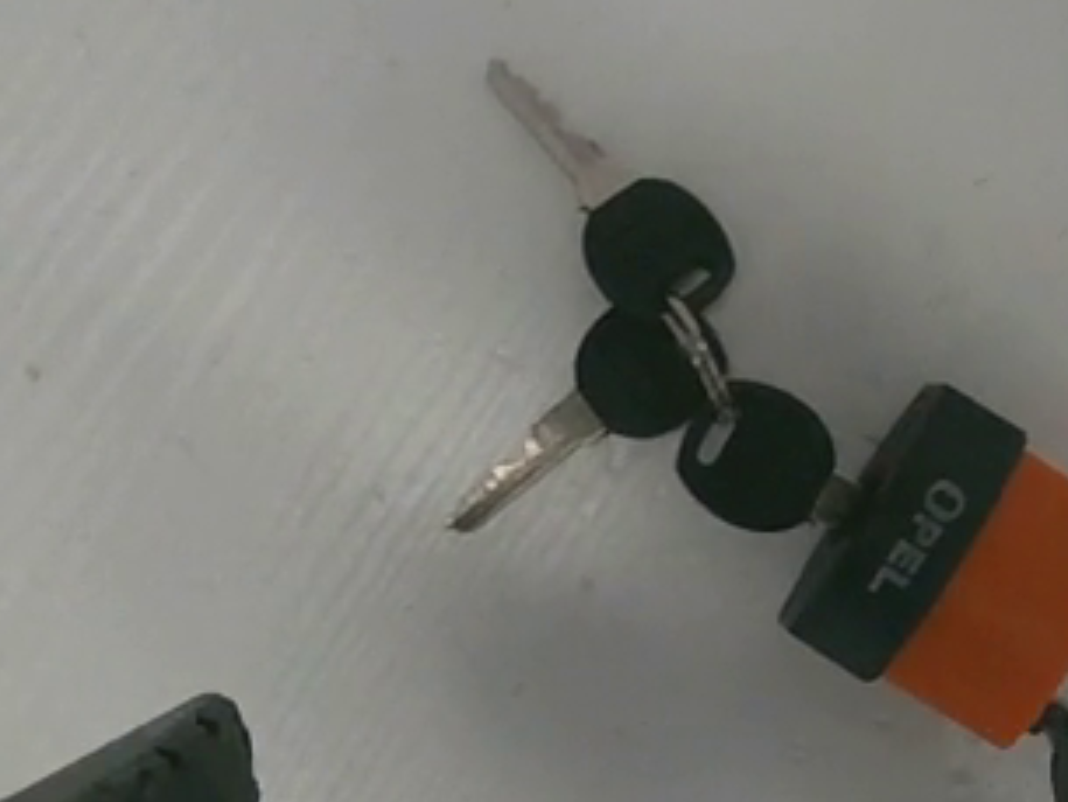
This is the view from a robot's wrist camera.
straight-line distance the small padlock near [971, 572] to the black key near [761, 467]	3.6cm.
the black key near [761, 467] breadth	2.2cm.
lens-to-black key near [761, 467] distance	21.4cm.
